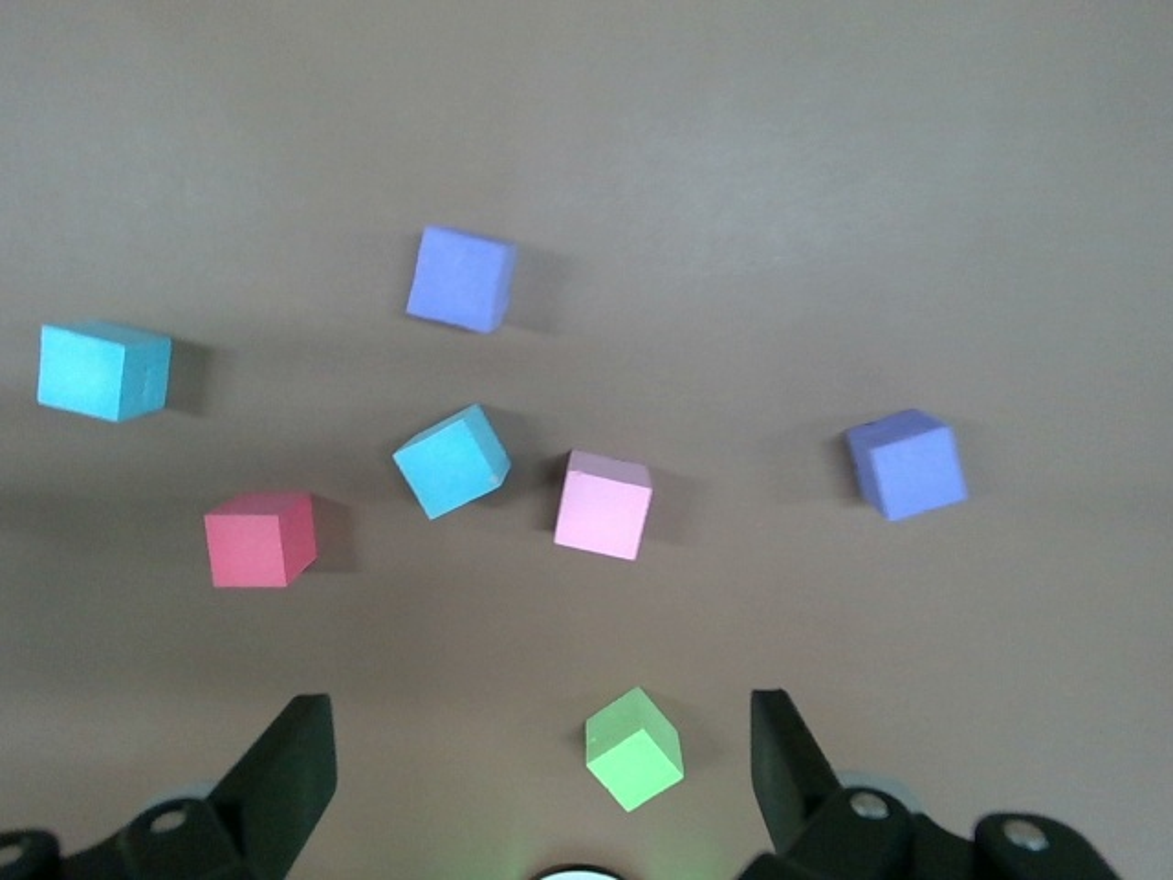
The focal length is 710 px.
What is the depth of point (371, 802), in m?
0.67
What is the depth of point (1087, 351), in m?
0.54
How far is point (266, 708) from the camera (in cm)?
64.8
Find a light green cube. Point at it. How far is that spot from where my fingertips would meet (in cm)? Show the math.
Where the fingertips would meet: pixel (544, 701), depth ≈ 16.4 cm
Light green cube: pixel (633, 748), depth ≈ 58.5 cm
Forward = object depth - fingertip depth = 58.5 - 16.4 = 42.1 cm
Right of the fingertips ≈ 4.6 cm
Down from the fingertips ≈ 19.4 cm
Straight-line distance = √(forward² + right² + down²) = √(42.1² + 4.6² + 19.4²) = 46.6 cm
